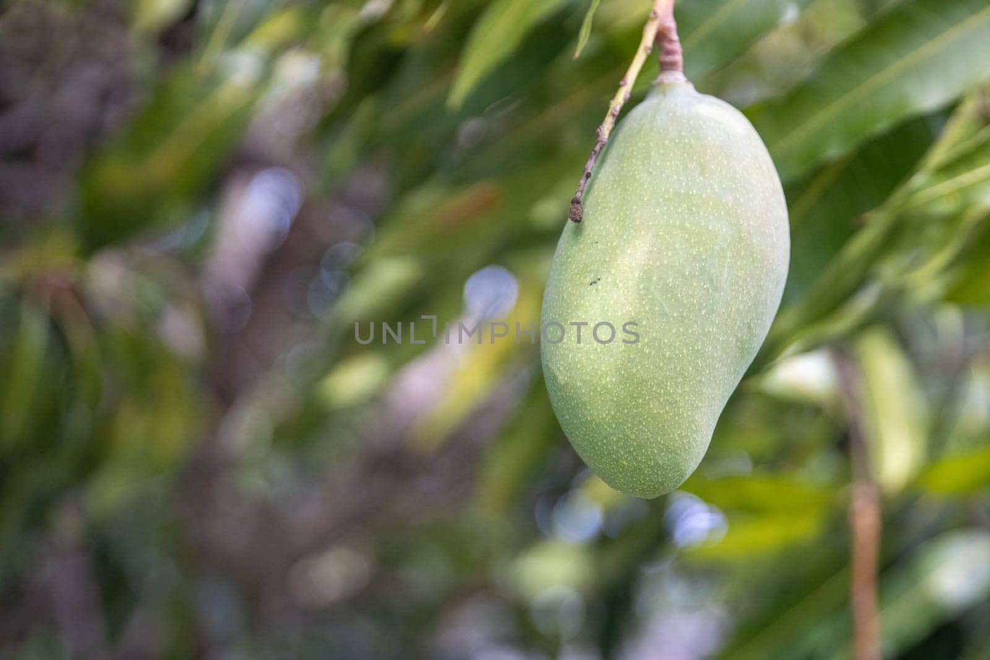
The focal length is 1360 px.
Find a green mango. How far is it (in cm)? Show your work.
Position in the image: (666, 283)
Opposite edges: (615, 488), (710, 96)
Span in pixels = √((710 − 615)² + (488 − 96)²) = 403 px
Actual span ≈ 10.8 cm
Distance from the camera = focal length × actual span / span in pixels = 1360 × 10.8 / 403 = 36.4 cm
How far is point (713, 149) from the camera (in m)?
0.374
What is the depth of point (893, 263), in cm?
53.4
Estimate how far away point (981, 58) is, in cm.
46.8
